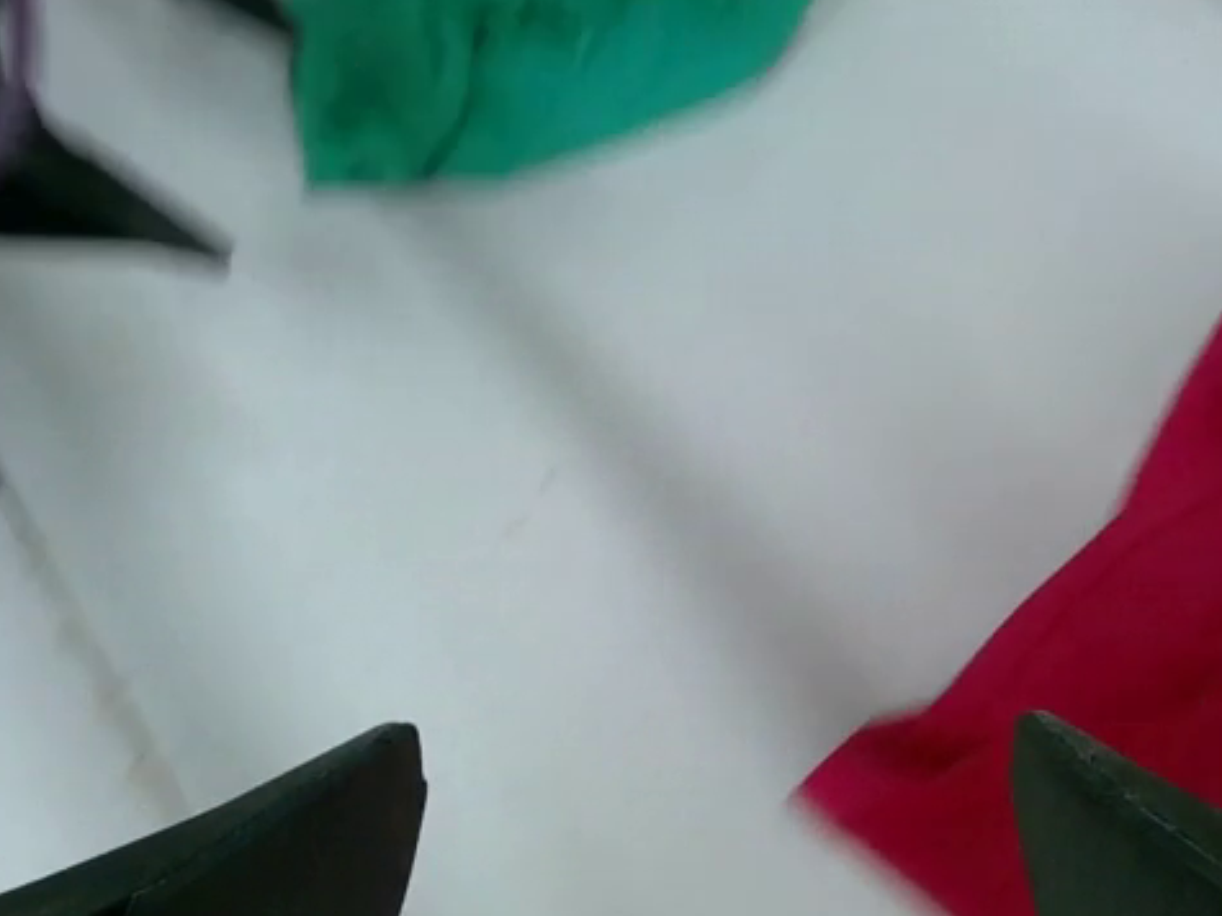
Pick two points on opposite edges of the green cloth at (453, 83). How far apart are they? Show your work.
Physical size: about 23.1 cm
Opposite edges: (294, 83), (739, 83)
Apparent size = 739 - 294 = 445 px
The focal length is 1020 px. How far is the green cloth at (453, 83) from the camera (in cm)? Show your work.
Depth = focal length * physical size / apparent size = 1020 * 23.1 / 445 = 52.9 cm
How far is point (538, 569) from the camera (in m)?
0.455
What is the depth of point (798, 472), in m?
0.471
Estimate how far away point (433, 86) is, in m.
0.510
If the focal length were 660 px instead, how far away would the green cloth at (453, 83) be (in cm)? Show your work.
Depth = focal length * physical size / apparent size = 660 * 23.1 / 445 = 34.3 cm
